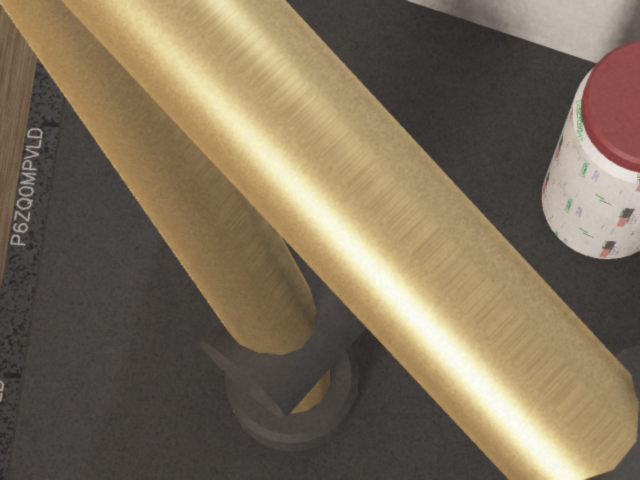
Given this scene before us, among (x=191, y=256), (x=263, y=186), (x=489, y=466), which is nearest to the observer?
(x=263, y=186)

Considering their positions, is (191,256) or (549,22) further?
(549,22)

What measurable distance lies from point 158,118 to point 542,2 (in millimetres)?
388

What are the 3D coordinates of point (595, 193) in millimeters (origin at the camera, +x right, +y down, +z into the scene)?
(143, -24, 750)

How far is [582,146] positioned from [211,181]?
0.802 feet

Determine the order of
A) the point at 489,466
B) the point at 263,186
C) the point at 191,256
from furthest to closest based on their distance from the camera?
the point at 489,466, the point at 191,256, the point at 263,186

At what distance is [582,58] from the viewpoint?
88.0cm

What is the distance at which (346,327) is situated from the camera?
2.254 feet

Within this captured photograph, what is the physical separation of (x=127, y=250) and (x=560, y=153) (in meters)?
0.259

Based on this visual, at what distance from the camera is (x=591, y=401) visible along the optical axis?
14.29 inches

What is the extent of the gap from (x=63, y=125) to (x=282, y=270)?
293 millimetres

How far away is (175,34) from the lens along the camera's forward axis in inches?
14.00

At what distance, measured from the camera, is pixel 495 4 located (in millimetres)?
858

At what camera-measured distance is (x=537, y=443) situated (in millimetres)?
363

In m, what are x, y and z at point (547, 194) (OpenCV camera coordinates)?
(0.130, -0.026, 0.825)

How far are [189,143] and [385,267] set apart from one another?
18.6cm

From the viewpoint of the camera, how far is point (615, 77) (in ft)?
2.338

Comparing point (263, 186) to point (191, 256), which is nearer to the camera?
point (263, 186)

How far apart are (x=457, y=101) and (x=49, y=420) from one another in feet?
1.002

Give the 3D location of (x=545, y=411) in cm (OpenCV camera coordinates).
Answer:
(5.6, 4.3, 36.1)

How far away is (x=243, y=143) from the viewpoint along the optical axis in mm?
360

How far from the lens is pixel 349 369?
31.02 inches

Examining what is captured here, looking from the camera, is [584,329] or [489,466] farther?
[489,466]
